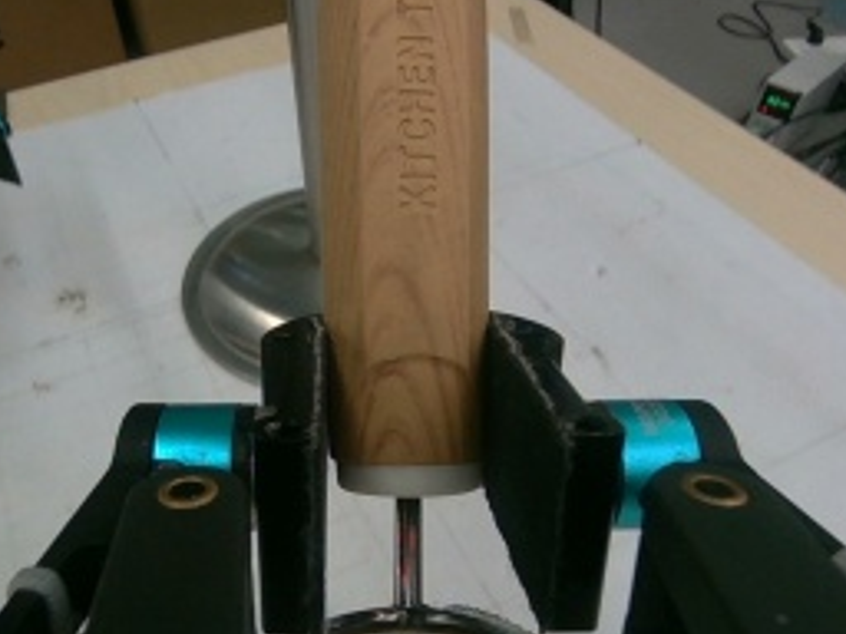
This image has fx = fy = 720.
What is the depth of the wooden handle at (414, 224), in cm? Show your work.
Real size ~ 2.3 cm
Endpoints: (323, 226), (485, 224)
Size in pixels = sqrt((485 - 323)**2 + (226 - 224)**2) = 162 px
Distance from the camera = focal length * real size / size in pixels = 720 * 2.3 / 162 = 10.2 cm
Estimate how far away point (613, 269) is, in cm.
35.8
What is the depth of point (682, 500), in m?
0.066
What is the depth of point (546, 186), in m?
0.405
